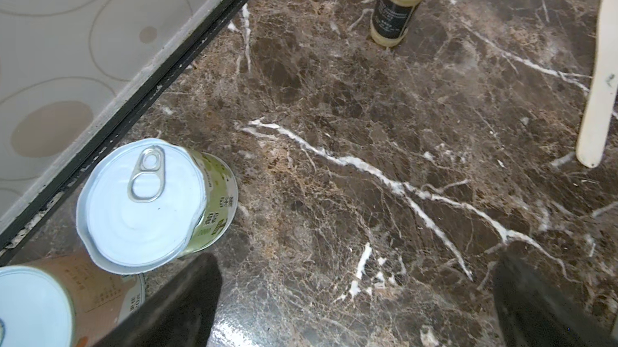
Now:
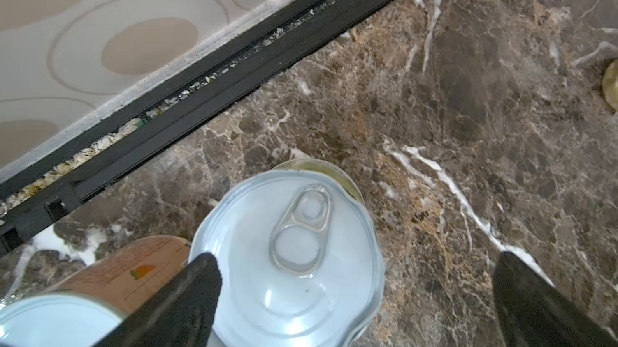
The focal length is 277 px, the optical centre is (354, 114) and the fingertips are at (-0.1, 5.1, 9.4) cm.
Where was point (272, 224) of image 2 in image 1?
[128, 178]
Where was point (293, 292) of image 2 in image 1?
[150, 213]
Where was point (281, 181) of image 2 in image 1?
[129, 152]
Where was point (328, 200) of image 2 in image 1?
[161, 152]
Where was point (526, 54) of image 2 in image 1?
[316, 35]
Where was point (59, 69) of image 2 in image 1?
out of view
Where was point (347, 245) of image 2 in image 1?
[178, 173]
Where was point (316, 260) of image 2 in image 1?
[160, 189]
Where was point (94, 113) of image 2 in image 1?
[22, 199]
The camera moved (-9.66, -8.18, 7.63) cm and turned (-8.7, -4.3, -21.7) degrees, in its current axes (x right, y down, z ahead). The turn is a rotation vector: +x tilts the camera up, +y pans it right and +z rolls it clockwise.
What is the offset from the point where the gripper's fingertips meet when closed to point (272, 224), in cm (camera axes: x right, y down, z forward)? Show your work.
Match in image 1: (128, 178)
Lens distortion: small
Without the rotation = (128, 178) rotated by (8.7, 4.3, 21.7) degrees = (161, 55)
Disparity in y = 55 − 224 = -169 px
Pixels from centre = 55 − 114 = -59 px
Depth = (focal length × move down − pixels from centre × move ahead) ÷ disparity = (277 × (-8.18) − (-59) × 7.63) ÷ (-169) = (-2265.86 − (-450.17)) ÷ (-169) = -1815.69 ÷ (-169) = 10.7 cm
Right of the camera ≈ -3.2 cm
Down from the camera ≈ 4.0 cm
Offset = (right, down, depth) − fingertips = (-3.2, 4.0, 10.7) − (-0.1, 5.1, 9.4) = (-3.1, -1.1, 1.3) cm
Would the fingertips close on that exact spot? no
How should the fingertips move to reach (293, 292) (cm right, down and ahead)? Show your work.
Match in image 1: (150, 213)
Lens distortion: small
Without the rotation = (150, 213) rotated by (8.7, 4.3, 21.7) degrees = (171, 93)
Disparity in y = 93 − 292 = -199 px
Pixels from centre = 93 − 114 = -21 px
Depth = (focal length × move down − pixels from centre × move ahead) ÷ disparity = (277 × (-8.18) − (-21) × 7.63) ÷ (-199) = (-2265.86 − (-160.23)) ÷ (-199) = -2105.63 ÷ (-199) = 10.6 cm
Right of the camera ≈ -2.3 cm
Down from the camera ≈ 6.4 cm
Offset = (right, down, depth) − fingertips = (-2.3, 6.4, 10.6) − (-0.1, 5.1, 9.4) = (-2.2, 1.3, 1.2) cm
Would the fingertips close on that exact spot? maybe
